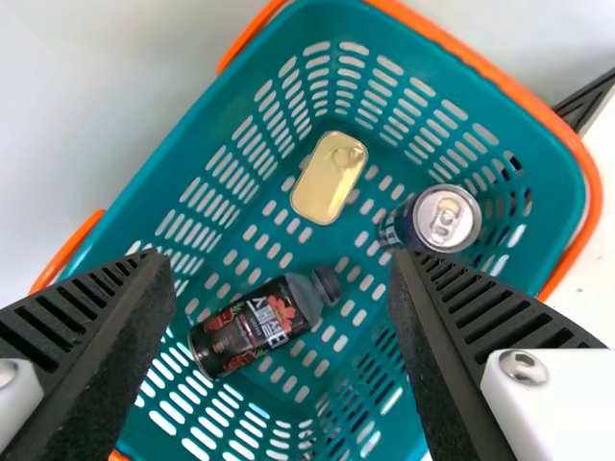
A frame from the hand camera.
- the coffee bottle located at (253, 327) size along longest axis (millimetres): 161
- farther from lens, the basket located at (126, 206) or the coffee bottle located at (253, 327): coffee bottle
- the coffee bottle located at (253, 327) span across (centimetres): 6.2
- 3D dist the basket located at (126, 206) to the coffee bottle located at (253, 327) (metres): 0.180
